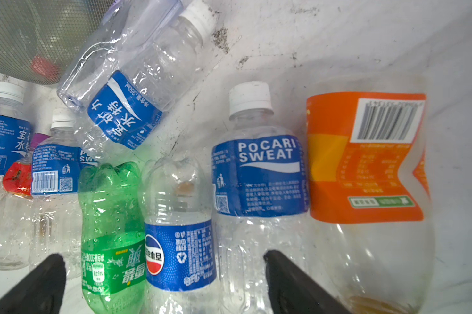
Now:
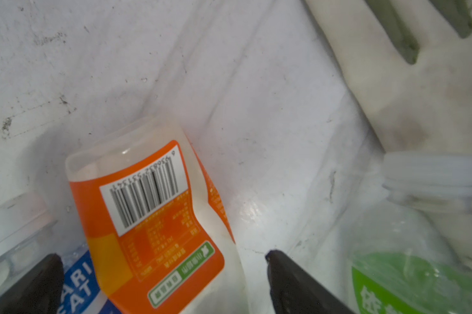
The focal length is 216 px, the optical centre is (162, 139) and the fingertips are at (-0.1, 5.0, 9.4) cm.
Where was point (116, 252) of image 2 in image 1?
[338, 154]
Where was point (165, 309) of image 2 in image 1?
[359, 214]
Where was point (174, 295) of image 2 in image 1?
[369, 210]
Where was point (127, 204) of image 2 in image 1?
[370, 122]
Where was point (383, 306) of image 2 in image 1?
out of view
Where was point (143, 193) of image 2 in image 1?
[384, 121]
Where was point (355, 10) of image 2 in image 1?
out of view
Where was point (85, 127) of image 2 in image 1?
[303, 81]
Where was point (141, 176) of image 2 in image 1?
[393, 105]
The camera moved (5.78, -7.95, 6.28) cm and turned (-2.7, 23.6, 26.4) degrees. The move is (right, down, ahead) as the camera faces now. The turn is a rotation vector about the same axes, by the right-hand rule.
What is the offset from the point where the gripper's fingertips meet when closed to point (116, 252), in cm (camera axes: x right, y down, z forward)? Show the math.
In image 1: (338, 154)
Lens distortion: small
With the camera's turn undone = (338, 154) rotated by (2.7, -23.6, -26.4) degrees = (214, 95)
Disparity in y = 95 - 252 = -157 px
Pixels from centre = 95 - 139 = -44 px
Depth = (focal length * move down - pixels from centre * move ahead) / disparity = (216 * (-7.95) - (-44) * 6.28) / (-157) = (-1717.2 - (-276.32)) / (-157) = -1440.88 / (-157) = 9.2 cm
Right of the camera ≈ -1.9 cm
Down from the camera ≈ 4.5 cm
From the fingertips = (right, down, depth) - fingertips = (-1.9, 4.5, 9.2) - (-0.1, 5.0, 9.4) = (-1.8, -0.5, -0.2) cm
Would the fingertips close on that exact spot? yes
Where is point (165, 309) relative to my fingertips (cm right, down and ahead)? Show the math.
In image 1: (359, 214)
Lens distortion: small
With the camera's turn undone = (359, 214) rotated by (2.7, -23.6, -26.4) degrees = (244, 132)
Disparity in y = 132 - 309 = -177 px
Pixels from centre = 132 - 139 = -7 px
Depth = (focal length * move down - pixels from centre * move ahead) / disparity = (216 * (-7.95) - (-7) * 6.28) / (-177) = (-1717.2 - (-43.96)) / (-177) = -1673.24 / (-177) = 9.5 cm
Right of the camera ≈ 0.1 cm
Down from the camera ≈ 7.0 cm
From the fingertips = (right, down, depth) - fingertips = (0.1, 7.0, 9.5) - (-0.1, 5.0, 9.4) = (0.2, 2.0, 0.1) cm
Would the fingertips close on that exact spot? maybe
